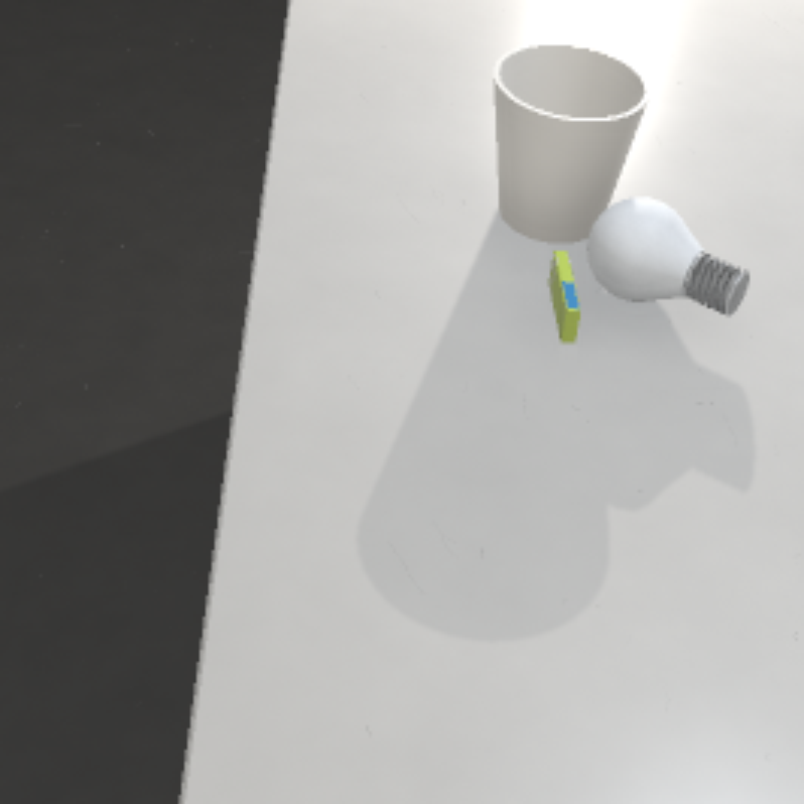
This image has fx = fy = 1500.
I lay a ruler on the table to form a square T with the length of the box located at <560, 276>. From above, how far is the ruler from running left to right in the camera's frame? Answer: roughly 6 degrees
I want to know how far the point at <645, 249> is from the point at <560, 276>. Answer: roughly 4.5cm
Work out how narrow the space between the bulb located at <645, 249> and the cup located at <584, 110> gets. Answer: roughly 1.8cm
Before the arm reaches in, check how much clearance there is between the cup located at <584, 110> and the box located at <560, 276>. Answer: roughly 3.4cm
